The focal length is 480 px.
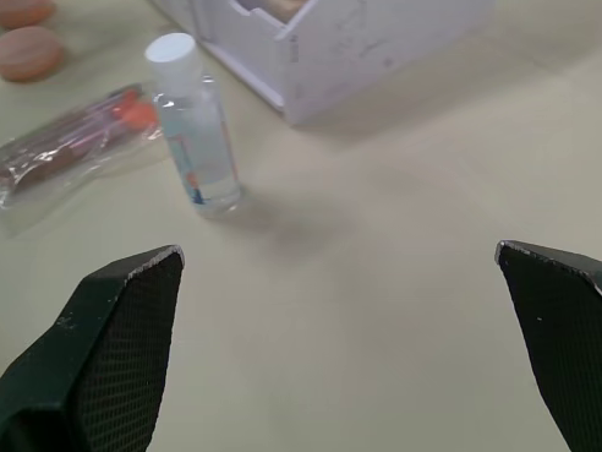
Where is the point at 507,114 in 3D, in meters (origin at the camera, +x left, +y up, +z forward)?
(-0.142, 0.077, 0.329)

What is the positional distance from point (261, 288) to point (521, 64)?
0.267m

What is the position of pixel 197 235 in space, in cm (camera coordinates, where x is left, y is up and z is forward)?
(6.0, -0.5, 28.0)

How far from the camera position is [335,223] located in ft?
0.916

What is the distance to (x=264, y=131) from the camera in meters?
0.331

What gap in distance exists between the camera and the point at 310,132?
328mm

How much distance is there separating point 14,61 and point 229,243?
0.869 feet

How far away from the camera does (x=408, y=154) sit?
1.019 ft

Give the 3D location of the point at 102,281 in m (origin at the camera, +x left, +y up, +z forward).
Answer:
(0.030, -0.008, 0.074)

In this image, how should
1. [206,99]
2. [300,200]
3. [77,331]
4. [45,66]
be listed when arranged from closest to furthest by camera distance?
[77,331], [206,99], [300,200], [45,66]

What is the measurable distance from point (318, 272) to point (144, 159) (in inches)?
5.76

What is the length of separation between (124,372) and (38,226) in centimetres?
26.2

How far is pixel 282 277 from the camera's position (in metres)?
0.259

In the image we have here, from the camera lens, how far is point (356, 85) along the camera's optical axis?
0.345 metres

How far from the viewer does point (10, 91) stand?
0.381 meters

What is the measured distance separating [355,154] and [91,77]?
0.752ft

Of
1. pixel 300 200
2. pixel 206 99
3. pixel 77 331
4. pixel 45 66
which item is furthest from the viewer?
pixel 45 66

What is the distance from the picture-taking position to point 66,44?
420mm

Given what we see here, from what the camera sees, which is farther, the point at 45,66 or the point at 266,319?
the point at 45,66

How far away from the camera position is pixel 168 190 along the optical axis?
303 mm

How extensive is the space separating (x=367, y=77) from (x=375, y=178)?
9.1cm

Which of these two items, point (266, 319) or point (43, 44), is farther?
point (43, 44)

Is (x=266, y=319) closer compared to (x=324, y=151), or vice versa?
(x=266, y=319)
